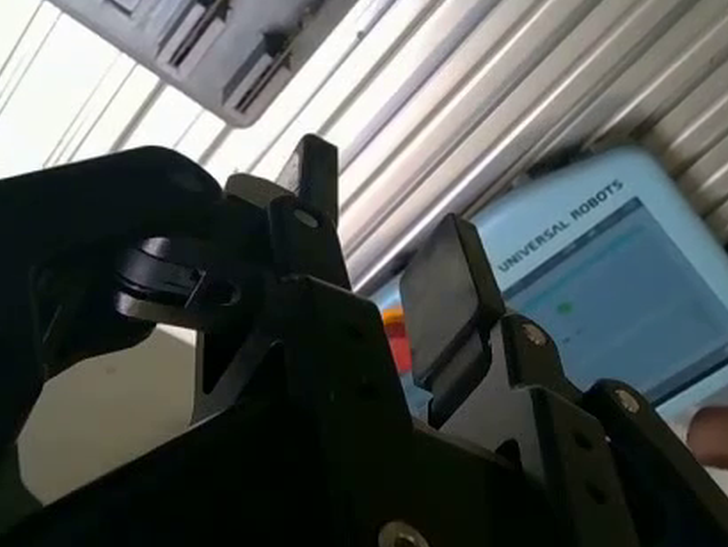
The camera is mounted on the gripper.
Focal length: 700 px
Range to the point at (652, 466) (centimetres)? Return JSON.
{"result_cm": 10.4}
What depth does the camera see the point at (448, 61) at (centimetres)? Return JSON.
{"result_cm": 34.7}
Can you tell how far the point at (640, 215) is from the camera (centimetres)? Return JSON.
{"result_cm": 38.1}
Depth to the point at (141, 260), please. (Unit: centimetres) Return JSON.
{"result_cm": 9.9}
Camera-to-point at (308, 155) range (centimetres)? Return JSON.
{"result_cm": 13.6}
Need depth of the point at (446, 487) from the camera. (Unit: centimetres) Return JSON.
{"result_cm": 7.8}
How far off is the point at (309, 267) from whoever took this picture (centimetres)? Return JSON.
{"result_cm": 10.5}
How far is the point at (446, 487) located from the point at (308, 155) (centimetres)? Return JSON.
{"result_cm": 7.7}
